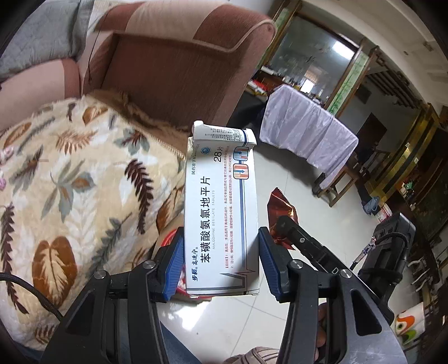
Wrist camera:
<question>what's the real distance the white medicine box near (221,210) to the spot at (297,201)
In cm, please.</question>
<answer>around 149.9 cm</answer>
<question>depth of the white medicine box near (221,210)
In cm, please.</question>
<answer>around 11.2 cm</answer>
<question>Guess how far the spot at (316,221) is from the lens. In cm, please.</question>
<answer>around 136.6 cm</answer>
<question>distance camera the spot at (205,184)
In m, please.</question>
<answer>around 0.113 m</answer>
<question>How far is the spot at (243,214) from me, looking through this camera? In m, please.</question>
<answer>around 0.115 m</answer>
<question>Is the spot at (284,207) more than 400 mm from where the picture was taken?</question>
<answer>no</answer>
